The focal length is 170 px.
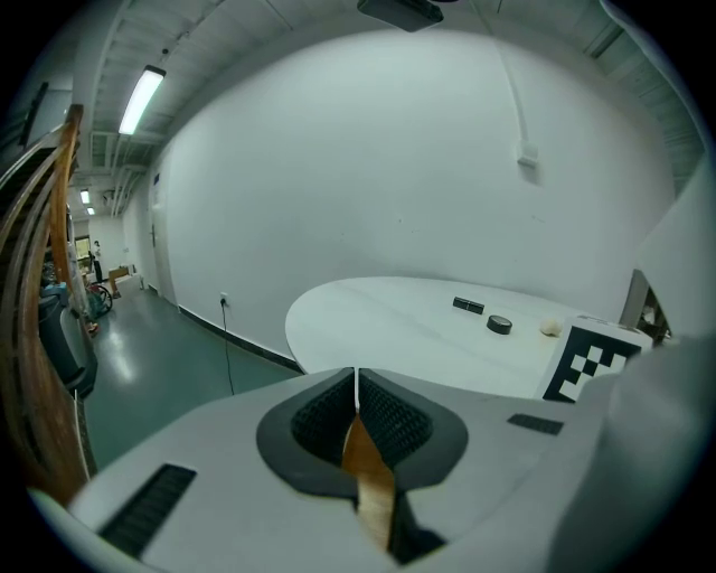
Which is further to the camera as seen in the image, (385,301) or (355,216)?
(355,216)

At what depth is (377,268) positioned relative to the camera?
0.723 metres

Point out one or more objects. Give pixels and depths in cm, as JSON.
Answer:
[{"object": "white table", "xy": [392, 319], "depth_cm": 30.6}, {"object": "black bar", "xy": [470, 304], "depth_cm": 35.1}, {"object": "black puck", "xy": [499, 323], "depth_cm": 25.8}]

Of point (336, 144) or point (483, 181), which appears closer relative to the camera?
point (483, 181)

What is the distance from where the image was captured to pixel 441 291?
49.4 centimetres

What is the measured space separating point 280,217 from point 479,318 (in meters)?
0.926

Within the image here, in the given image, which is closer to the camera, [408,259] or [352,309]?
[352,309]

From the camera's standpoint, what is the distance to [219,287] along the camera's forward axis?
111.1 centimetres

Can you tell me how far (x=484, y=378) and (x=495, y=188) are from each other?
0.716m

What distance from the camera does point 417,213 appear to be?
620 mm

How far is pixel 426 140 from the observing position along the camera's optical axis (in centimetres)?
53.0

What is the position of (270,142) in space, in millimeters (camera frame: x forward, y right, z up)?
(715, -479, 794)

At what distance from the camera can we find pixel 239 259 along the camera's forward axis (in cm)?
96.7

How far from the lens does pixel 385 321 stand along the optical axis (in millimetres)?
296

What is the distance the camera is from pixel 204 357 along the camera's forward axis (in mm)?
1017

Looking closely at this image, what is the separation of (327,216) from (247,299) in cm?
78.5

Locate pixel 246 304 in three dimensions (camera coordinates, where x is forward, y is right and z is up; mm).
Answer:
(1048, -756, -136)

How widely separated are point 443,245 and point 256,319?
117.9 cm
